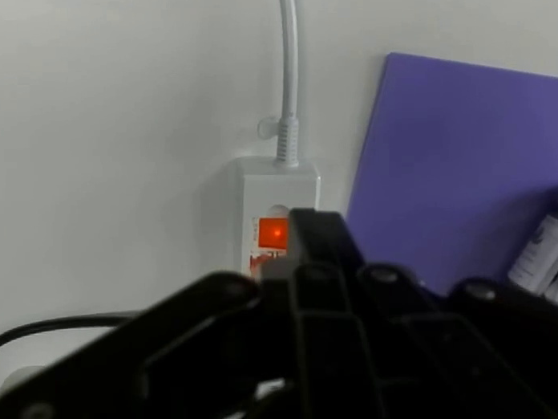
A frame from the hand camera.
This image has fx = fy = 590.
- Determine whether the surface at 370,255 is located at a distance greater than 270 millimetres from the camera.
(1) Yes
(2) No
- (1)
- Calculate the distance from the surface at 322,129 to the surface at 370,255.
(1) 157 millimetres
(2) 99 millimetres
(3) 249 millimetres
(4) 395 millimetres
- (2)
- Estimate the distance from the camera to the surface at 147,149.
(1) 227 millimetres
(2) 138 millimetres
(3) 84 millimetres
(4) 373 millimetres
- (4)
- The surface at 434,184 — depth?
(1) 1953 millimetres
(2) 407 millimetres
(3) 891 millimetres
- (2)
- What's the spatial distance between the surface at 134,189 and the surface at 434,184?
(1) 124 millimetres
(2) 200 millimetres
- (2)
